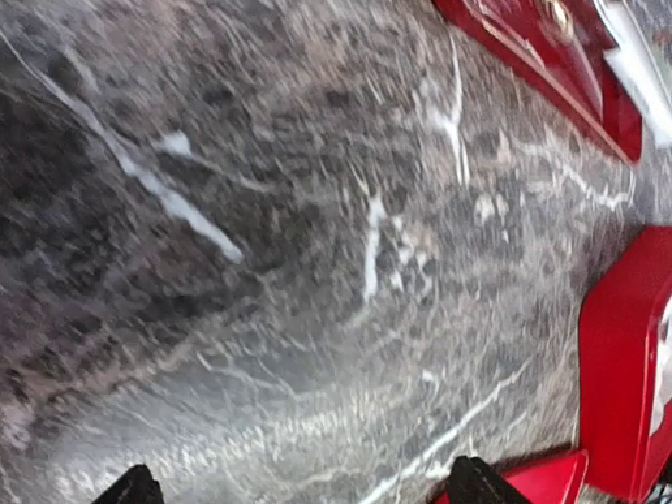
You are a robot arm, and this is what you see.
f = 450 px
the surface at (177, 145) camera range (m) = 0.128
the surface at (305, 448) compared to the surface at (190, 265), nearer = surface at (190, 265)
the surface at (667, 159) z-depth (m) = 0.397
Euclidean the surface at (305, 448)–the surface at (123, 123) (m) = 0.131
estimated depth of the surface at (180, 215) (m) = 0.130
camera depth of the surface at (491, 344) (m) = 0.217
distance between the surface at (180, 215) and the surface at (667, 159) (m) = 0.504
